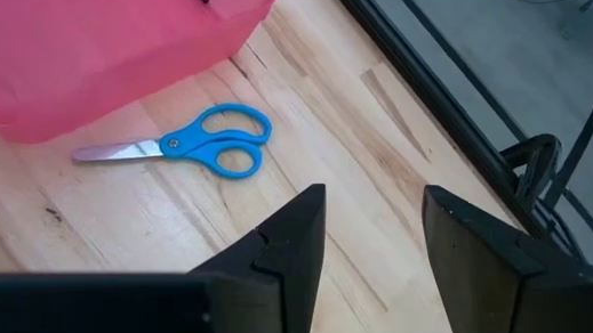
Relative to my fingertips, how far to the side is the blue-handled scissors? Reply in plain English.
The arm's lateral step to align the jaws with the blue-handled scissors is 4.4 in left.
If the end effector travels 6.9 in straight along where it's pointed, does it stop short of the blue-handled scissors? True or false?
false
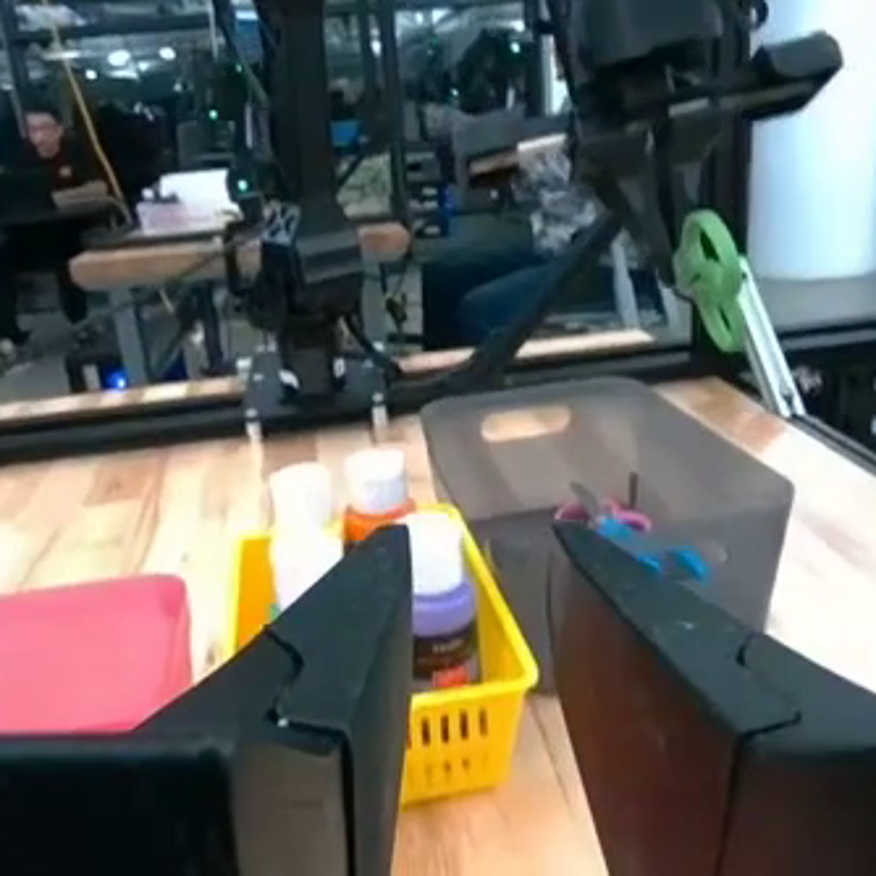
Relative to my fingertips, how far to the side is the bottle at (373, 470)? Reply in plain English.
The arm's lateral step to align the jaws with the bottle at (373, 470) is 1.1 in left.
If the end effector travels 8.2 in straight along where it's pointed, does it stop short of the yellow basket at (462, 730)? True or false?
false
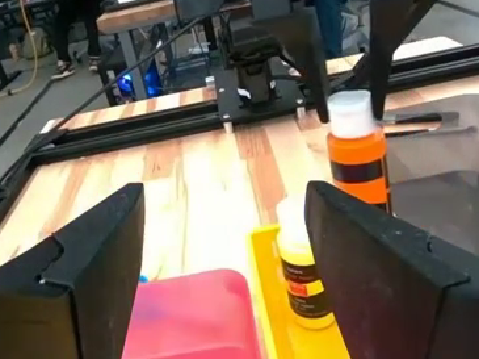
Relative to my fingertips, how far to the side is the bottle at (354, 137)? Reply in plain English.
The arm's lateral step to align the jaws with the bottle at (354, 137) is 3.4 in right.
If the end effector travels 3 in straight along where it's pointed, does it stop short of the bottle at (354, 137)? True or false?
true
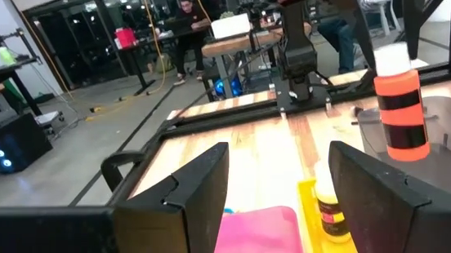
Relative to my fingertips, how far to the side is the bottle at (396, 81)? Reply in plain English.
The arm's lateral step to align the jaws with the bottle at (396, 81) is 3.9 in right.
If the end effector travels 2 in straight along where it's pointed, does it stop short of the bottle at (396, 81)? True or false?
true
